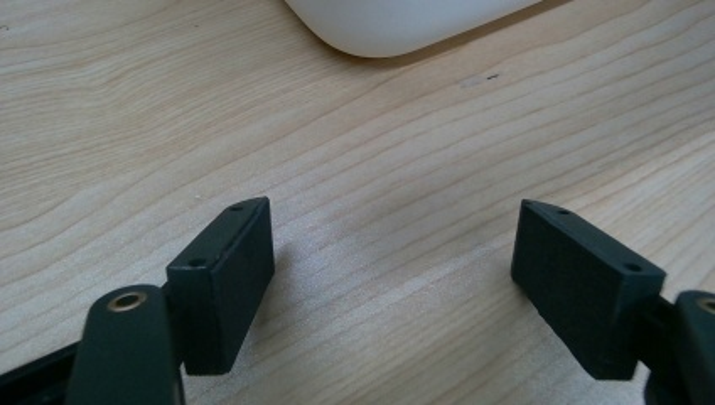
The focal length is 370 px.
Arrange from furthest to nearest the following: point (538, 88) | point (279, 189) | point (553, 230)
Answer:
point (538, 88), point (279, 189), point (553, 230)

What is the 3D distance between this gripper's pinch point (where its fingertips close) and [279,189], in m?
0.038

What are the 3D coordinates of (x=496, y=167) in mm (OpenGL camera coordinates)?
(47, 12, -125)

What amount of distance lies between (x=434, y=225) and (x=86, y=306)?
0.337 feet

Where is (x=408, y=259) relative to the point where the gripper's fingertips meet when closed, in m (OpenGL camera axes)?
(0.006, -0.009, 0.004)

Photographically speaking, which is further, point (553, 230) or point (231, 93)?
point (231, 93)

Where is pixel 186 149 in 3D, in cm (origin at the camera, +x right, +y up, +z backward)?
(-6.0, 1.9, -12.7)

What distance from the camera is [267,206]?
8.9 cm

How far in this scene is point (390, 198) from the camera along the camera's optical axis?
0.119 m

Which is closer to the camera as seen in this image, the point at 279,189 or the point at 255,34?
the point at 279,189

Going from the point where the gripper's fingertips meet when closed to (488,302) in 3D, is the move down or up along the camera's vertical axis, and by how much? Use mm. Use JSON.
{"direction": "down", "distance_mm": 21}

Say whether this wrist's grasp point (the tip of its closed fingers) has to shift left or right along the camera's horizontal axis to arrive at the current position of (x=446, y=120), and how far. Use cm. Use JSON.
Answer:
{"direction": "right", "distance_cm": 2.3}

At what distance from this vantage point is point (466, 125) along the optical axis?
0.439 feet

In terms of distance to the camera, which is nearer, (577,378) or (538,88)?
(577,378)

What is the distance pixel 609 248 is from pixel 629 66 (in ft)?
0.400

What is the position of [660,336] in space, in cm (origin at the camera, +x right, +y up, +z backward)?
(4.9, -2.2, -5.9)

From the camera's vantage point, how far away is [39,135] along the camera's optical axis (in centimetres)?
12.9

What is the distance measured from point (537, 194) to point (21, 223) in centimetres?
16.4

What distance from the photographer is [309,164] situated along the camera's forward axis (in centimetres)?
12.5

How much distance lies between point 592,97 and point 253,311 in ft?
0.473

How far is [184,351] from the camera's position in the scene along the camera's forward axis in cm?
6.6

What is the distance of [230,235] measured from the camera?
74 mm

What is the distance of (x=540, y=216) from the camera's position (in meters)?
0.079

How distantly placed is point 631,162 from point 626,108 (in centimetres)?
2.6

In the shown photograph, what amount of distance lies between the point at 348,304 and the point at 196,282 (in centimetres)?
5.0

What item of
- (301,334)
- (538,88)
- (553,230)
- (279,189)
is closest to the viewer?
(553,230)

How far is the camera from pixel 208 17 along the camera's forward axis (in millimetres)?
161
